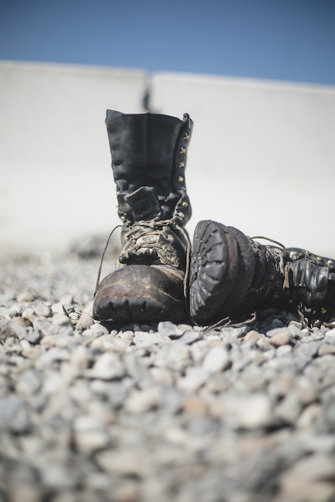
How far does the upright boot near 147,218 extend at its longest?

Somewhere around 30.4 cm.

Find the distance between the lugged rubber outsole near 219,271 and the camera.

I'd estimate 48.6 cm.

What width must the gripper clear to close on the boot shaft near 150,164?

About 11.1 cm.

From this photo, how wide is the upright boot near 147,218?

Maybe 9.7 cm.

